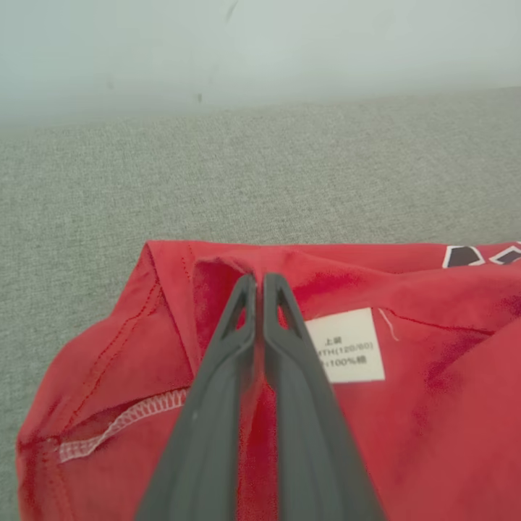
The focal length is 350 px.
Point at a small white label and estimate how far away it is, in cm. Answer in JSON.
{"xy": [344, 335], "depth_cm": 12.2}
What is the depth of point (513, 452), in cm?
10.7
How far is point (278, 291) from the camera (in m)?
0.098
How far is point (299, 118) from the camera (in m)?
0.254
